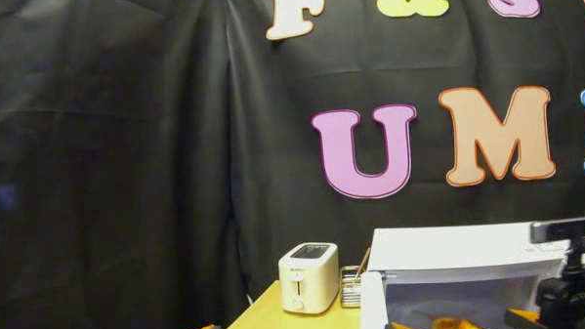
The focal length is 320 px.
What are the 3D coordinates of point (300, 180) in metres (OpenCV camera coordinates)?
(0.023, 0.053, 0.930)

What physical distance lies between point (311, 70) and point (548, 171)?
0.80 meters

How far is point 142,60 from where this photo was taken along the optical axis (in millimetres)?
704

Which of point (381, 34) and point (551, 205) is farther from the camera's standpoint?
point (381, 34)

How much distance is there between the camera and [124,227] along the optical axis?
0.60 m

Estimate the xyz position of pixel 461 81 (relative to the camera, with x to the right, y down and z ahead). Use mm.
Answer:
(481, -283, 779)

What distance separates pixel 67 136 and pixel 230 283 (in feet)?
2.33

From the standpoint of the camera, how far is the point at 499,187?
73.1 cm

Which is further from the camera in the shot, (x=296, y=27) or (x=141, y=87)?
(x=296, y=27)

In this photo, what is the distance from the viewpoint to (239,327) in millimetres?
583

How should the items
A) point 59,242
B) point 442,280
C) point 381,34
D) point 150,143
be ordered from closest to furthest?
point 442,280, point 59,242, point 150,143, point 381,34

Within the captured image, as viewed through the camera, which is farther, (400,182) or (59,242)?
(400,182)

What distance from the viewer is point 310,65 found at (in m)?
0.94

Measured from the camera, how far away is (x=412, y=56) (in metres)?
0.83

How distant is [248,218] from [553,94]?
1.07m

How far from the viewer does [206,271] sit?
0.84 metres

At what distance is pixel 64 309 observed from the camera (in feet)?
1.36

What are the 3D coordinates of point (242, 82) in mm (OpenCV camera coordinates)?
(-169, -318, 1020)

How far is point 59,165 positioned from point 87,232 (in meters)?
0.16

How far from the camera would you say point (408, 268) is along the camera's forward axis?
385 mm

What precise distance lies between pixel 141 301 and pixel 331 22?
1050mm

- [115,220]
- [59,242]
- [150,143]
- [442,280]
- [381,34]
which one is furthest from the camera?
[381,34]

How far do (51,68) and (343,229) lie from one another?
2.905 feet
